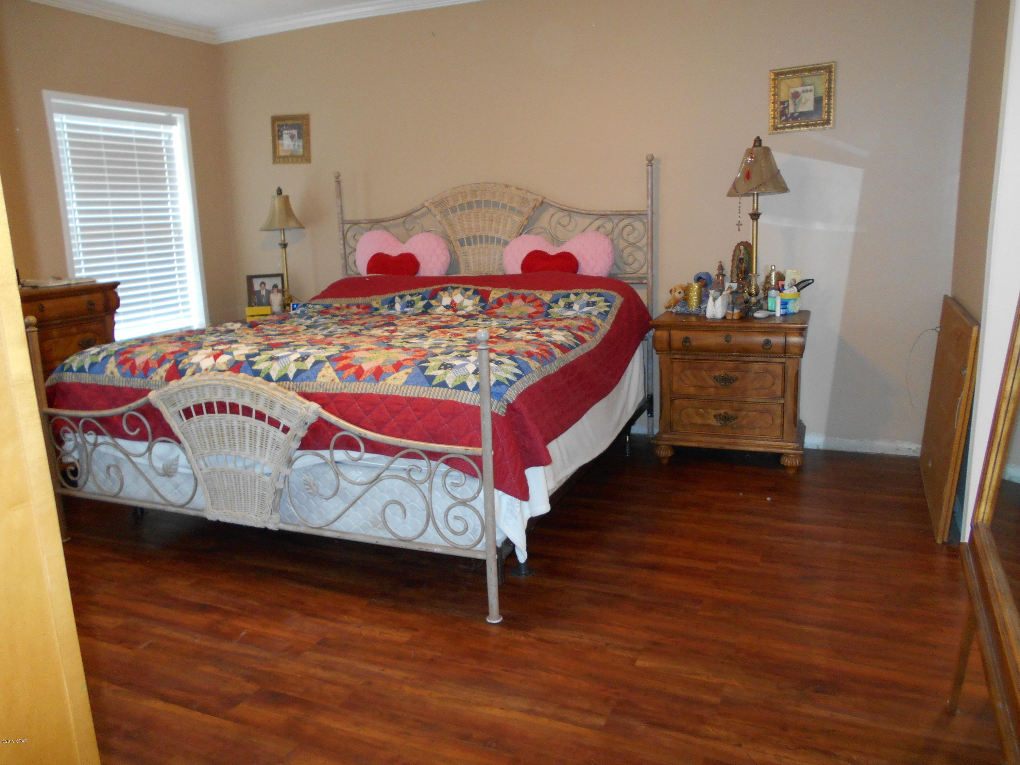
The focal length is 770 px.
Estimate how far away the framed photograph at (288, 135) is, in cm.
485.8
